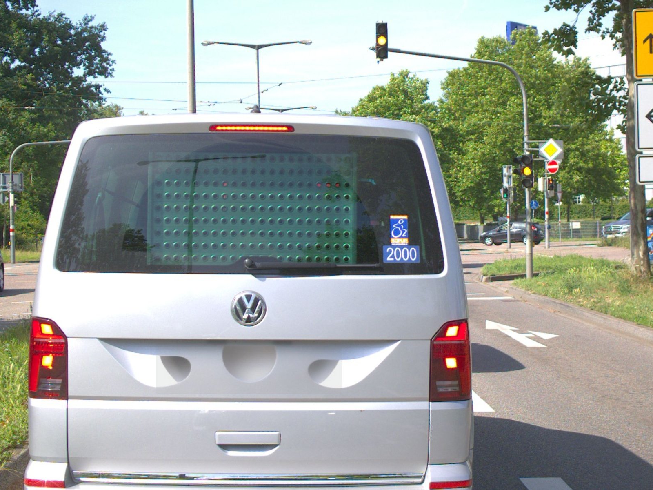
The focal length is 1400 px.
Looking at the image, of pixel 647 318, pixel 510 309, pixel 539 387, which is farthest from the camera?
pixel 510 309

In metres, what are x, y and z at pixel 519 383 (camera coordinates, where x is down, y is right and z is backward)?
(1.33, 1.87, -13.59)

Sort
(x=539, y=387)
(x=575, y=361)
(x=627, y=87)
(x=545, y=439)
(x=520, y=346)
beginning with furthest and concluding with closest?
(x=627, y=87) → (x=520, y=346) → (x=575, y=361) → (x=539, y=387) → (x=545, y=439)

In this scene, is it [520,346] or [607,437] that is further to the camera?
[520,346]

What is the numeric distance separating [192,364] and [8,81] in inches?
2892

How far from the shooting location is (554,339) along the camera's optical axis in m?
18.7

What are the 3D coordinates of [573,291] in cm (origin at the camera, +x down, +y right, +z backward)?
(87, 467, -2640)

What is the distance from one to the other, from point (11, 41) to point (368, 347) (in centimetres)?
7433

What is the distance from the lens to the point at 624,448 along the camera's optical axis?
9633 millimetres

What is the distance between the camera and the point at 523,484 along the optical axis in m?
8.14

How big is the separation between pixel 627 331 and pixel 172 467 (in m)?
15.6

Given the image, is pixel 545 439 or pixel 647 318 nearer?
pixel 545 439

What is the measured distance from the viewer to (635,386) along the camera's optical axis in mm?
13311

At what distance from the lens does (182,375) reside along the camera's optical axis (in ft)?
17.7

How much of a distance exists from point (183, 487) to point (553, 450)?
4.47m

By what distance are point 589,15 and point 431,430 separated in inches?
906

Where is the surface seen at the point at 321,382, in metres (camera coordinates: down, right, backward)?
(0.55, -0.02, -5.60)

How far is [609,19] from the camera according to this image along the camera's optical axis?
91.5 ft

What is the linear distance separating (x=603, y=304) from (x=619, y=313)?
195 cm

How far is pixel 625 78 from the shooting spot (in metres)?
27.4

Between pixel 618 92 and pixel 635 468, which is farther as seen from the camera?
pixel 618 92

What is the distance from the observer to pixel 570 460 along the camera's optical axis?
910 cm

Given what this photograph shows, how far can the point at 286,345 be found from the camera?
5371 mm
